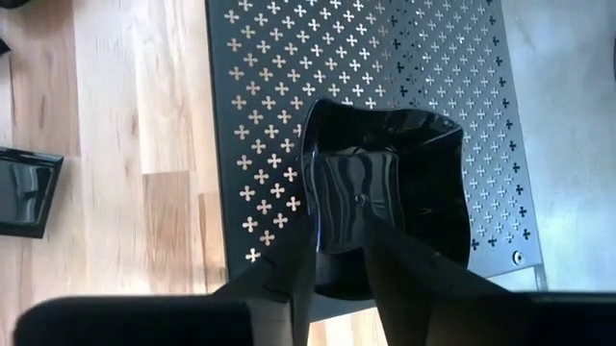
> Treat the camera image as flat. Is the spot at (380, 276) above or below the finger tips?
below
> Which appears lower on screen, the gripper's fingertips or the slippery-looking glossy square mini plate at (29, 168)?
the gripper's fingertips
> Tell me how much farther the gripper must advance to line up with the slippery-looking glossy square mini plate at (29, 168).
12.0 cm
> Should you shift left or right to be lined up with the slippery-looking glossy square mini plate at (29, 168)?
left
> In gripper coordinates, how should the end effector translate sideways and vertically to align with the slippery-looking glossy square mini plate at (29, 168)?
22.2 cm left; 2.1 cm down
